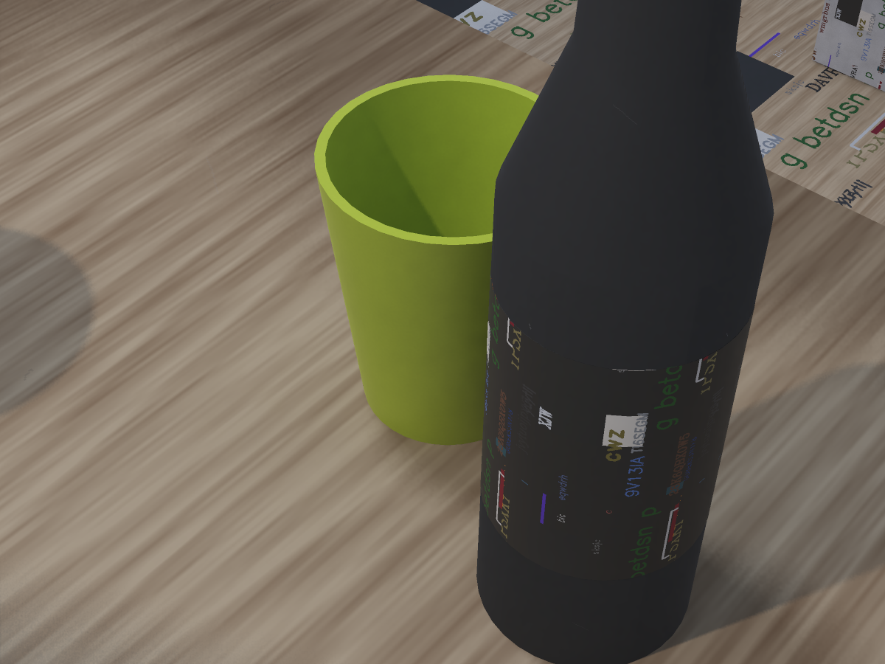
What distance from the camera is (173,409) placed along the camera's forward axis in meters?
0.461

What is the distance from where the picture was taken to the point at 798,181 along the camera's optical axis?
65.42 inches

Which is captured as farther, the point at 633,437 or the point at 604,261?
the point at 633,437

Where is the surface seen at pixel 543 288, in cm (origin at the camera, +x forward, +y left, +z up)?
(30.9, -2.1, 0.9)

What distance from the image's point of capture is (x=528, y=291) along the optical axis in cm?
31.4

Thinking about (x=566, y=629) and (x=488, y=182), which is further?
(x=488, y=182)

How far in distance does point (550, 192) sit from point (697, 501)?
0.331 ft

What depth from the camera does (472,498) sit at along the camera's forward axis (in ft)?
1.435

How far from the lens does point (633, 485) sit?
1.125 ft

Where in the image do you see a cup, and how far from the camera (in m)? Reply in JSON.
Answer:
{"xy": [411, 280], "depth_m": 0.394}

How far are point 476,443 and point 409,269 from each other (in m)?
0.082

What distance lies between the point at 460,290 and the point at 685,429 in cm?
8.5

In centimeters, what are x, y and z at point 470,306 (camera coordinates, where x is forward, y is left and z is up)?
(40.0, -0.8, 0.7)

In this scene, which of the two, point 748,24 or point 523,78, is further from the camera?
point 748,24

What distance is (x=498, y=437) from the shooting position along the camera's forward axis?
0.357 meters

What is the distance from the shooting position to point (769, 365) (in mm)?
478

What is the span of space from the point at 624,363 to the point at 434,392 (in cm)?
12.4

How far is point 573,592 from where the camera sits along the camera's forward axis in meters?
0.374
